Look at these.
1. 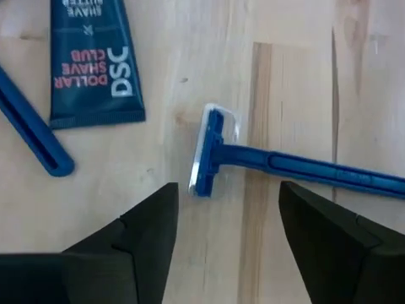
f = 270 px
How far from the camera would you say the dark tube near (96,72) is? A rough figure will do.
13 centimetres
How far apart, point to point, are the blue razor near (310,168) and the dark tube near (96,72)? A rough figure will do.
11 centimetres
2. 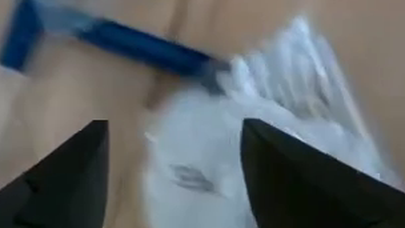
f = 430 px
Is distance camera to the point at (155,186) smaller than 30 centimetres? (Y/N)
Y
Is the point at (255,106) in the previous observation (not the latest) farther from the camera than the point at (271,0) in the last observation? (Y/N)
N
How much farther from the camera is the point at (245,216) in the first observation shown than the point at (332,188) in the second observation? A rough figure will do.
5 centimetres
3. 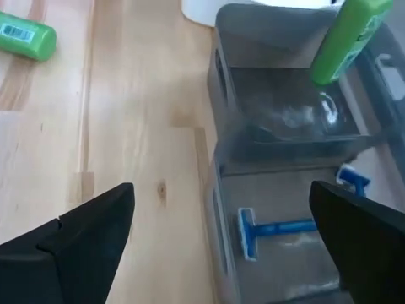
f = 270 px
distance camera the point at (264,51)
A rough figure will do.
32 centimetres
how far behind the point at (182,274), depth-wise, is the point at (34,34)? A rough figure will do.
4 centimetres
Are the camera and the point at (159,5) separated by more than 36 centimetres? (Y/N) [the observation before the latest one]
N
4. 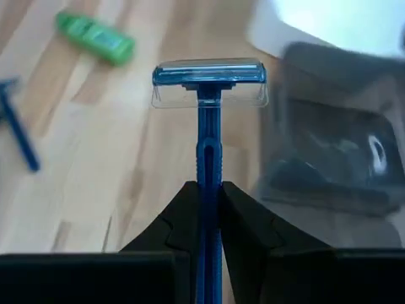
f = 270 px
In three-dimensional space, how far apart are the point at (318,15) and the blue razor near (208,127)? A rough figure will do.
33 centimetres
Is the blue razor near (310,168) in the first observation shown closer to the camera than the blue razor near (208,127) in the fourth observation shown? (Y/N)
N
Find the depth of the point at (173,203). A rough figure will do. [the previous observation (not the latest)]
26 centimetres
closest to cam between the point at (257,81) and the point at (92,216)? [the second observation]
the point at (92,216)
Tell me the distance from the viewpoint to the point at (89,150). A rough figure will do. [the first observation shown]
13 centimetres
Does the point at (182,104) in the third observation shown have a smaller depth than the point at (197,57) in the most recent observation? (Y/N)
Y
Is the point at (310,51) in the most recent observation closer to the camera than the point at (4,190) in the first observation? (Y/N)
N
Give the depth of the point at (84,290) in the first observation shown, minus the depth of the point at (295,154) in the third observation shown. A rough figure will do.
-23 centimetres
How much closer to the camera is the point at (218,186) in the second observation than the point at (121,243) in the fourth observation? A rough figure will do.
12 centimetres
